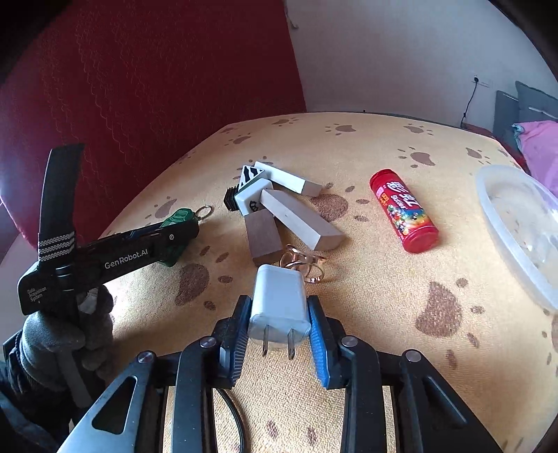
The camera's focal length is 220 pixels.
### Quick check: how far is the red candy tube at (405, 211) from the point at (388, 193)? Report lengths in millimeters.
Roughly 28 millimeters.

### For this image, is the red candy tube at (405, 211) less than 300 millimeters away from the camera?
Yes

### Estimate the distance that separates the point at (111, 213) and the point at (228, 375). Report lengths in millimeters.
approx 427 millimeters

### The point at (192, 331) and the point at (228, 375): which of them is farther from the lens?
The point at (192, 331) is farther.

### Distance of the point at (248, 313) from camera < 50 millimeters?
No

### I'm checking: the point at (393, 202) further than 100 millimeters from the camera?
Yes

